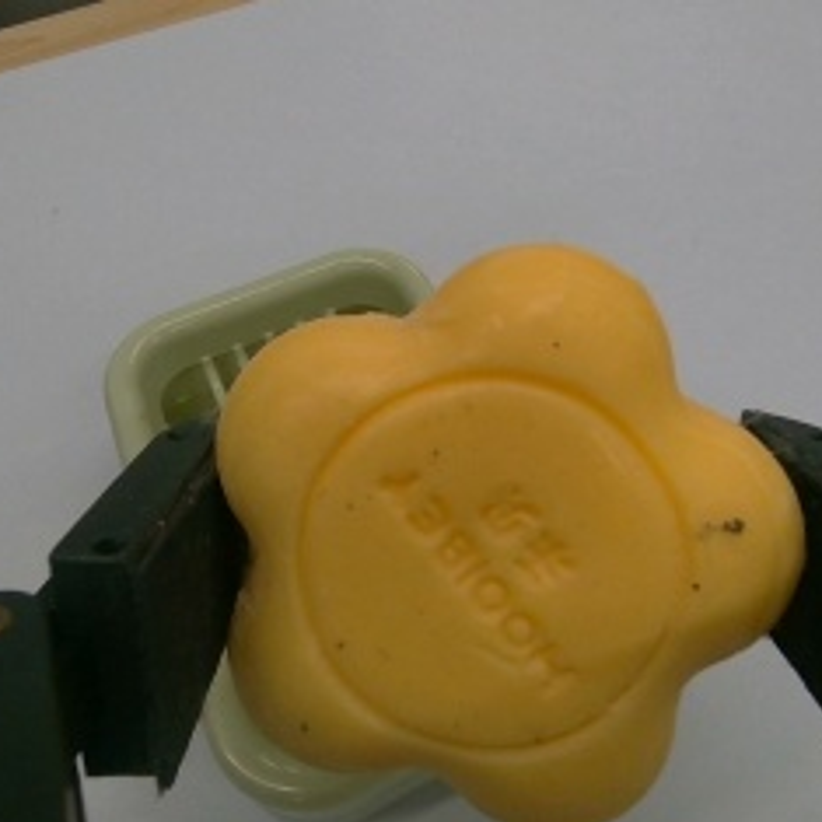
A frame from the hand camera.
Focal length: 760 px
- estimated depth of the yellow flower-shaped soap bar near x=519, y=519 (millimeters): 72
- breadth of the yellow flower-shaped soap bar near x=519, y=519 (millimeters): 53
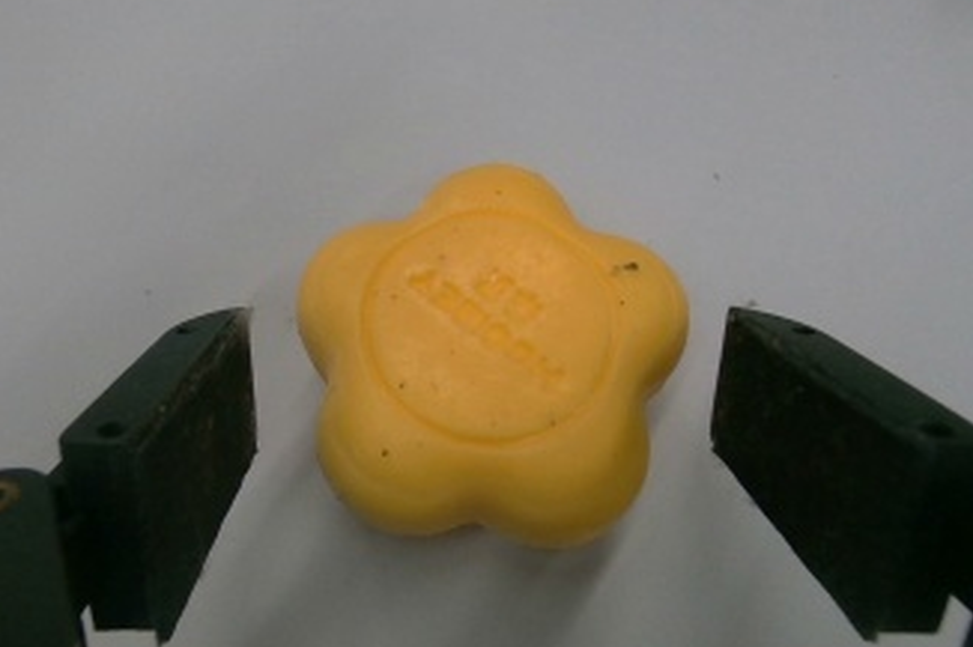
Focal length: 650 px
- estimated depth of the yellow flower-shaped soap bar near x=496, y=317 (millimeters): 100
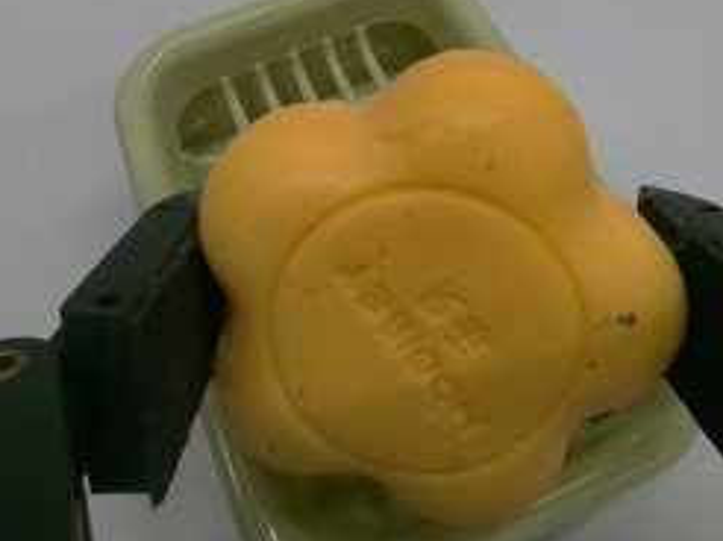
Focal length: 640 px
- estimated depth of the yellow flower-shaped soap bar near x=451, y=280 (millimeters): 71
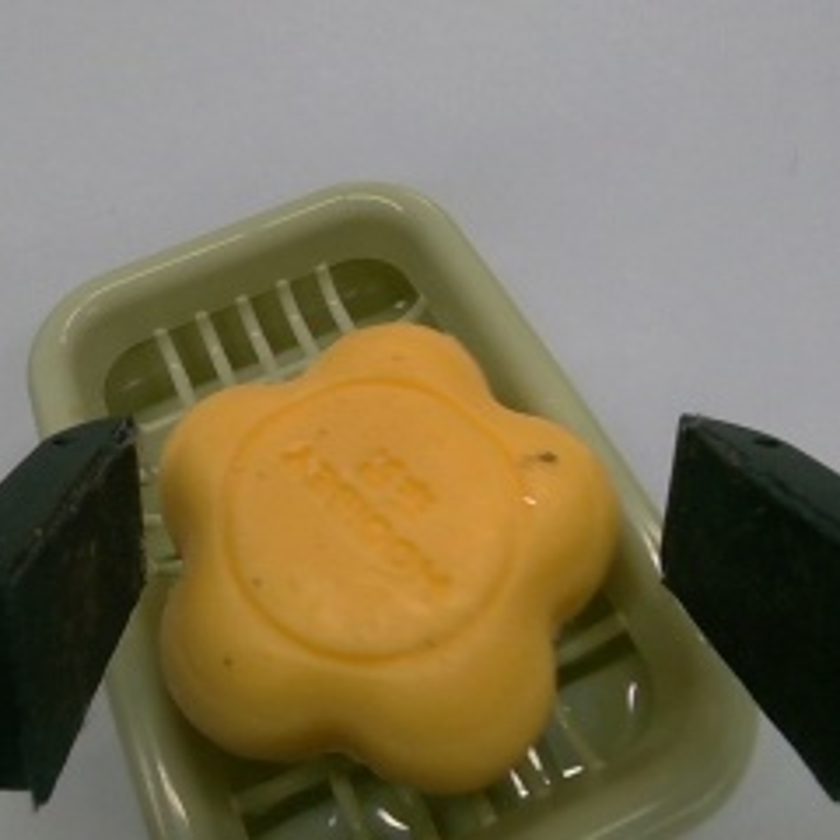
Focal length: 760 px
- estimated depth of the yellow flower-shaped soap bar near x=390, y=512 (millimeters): 96
